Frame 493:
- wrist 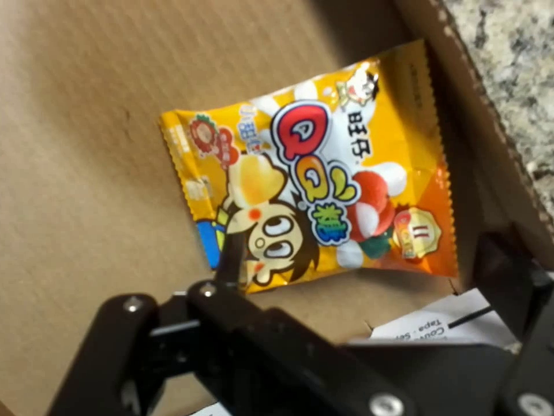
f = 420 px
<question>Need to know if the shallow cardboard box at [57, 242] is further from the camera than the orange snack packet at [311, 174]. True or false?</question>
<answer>True.</answer>
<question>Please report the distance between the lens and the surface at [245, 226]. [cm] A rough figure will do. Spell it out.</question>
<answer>Nineteen centimetres.</answer>
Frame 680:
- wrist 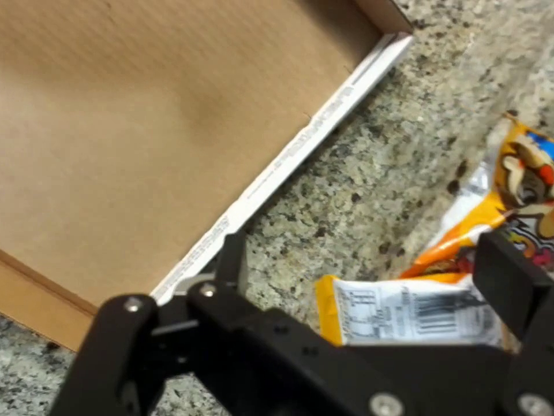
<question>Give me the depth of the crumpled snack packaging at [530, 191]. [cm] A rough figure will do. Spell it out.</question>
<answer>Twenty-one centimetres.</answer>
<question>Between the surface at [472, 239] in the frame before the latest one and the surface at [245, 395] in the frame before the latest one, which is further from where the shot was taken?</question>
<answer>The surface at [472, 239] in the frame before the latest one.</answer>
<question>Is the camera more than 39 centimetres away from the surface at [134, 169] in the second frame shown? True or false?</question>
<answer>False.</answer>
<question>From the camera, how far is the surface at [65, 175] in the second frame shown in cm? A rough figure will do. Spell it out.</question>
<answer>Thirty-one centimetres.</answer>
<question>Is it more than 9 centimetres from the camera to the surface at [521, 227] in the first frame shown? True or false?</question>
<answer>True.</answer>
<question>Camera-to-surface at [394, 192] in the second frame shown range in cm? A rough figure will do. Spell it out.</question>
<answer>Thirty-three centimetres.</answer>
